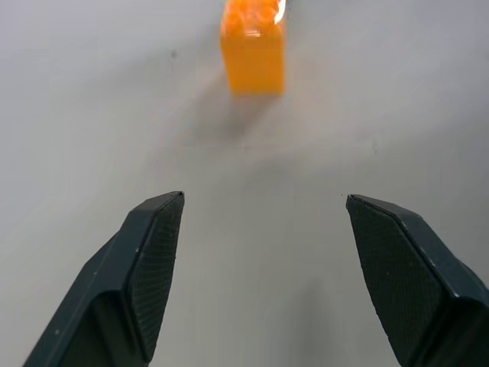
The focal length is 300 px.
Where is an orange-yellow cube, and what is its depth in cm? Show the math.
Location: (252, 52)
Edges: (220, 46), (283, 47)
Apparent size = sqrt((283 - 220)^2 + (47 - 46)^2) = 63 px
True size: about 3.4 cm
Distance = focal length * true size / apparent size = 300 * 3.4 / 63 = 16.2 cm
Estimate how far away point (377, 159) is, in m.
0.151
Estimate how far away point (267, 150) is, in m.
0.166
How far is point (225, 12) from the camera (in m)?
0.160
